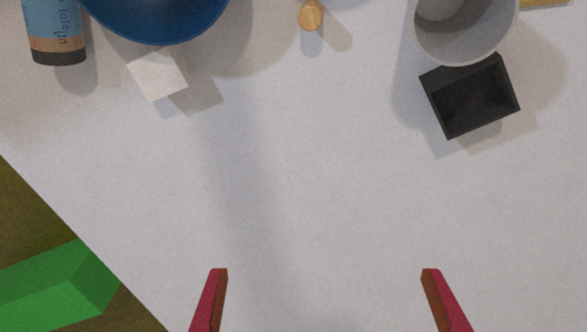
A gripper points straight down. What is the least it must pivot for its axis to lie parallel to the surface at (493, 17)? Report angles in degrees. 7
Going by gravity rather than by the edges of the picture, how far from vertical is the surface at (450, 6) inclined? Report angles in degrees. 90
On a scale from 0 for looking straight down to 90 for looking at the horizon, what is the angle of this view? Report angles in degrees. 32
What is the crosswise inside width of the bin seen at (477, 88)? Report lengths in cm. 6
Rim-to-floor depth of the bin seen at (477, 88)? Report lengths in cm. 4
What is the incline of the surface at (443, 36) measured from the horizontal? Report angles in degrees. 83
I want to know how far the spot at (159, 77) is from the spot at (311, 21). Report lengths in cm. 18
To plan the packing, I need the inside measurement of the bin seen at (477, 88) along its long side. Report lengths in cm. 7
